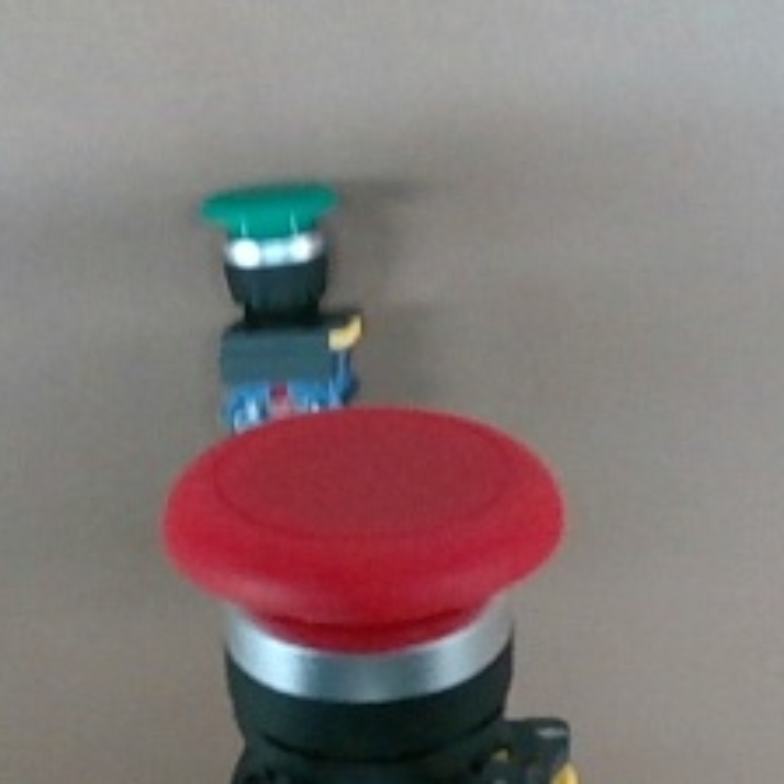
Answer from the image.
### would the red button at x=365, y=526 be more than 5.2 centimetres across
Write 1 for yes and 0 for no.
0

